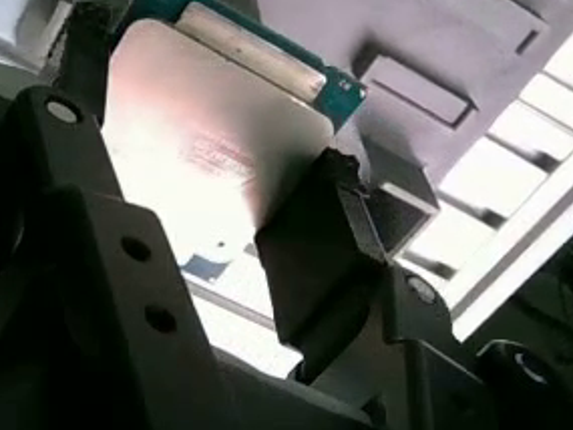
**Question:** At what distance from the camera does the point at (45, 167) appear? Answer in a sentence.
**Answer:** The point at (45, 167) has a depth from the camera of 9 centimeters.

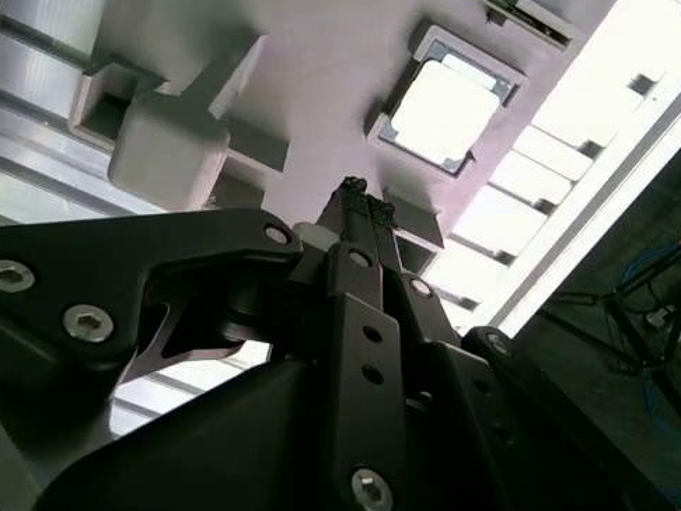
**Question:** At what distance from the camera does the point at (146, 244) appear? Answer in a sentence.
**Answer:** The point at (146, 244) has a depth from the camera of 9 centimeters.

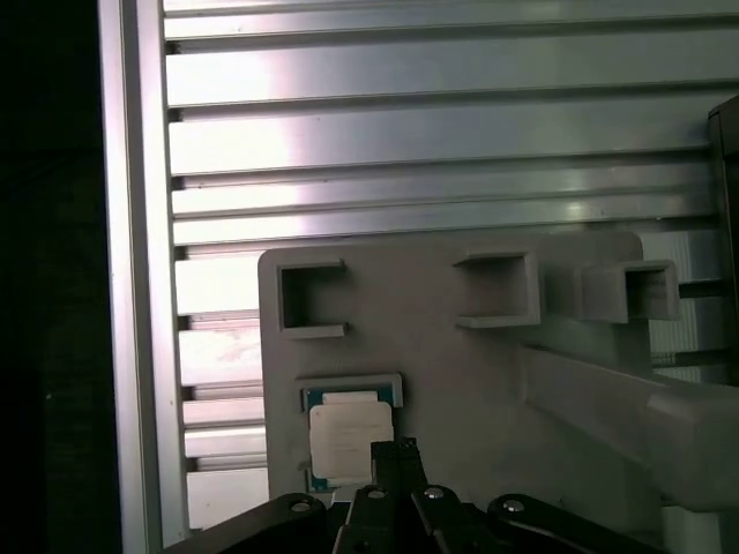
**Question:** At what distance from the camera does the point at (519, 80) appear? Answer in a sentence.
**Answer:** The point at (519, 80) has a depth from the camera of 27 centimeters.

